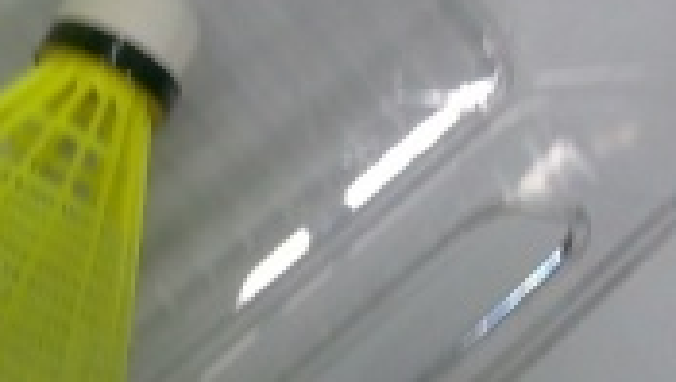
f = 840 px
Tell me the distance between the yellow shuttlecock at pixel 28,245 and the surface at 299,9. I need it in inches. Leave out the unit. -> 3.0
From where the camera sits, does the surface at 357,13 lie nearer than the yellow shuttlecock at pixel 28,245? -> No
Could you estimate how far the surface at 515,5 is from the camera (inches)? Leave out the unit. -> 7.5
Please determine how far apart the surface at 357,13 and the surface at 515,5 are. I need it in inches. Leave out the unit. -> 1.5
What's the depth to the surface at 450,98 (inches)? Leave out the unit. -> 7.5
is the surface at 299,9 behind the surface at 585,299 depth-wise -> No
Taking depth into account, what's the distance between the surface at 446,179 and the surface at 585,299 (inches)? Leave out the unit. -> 1.8
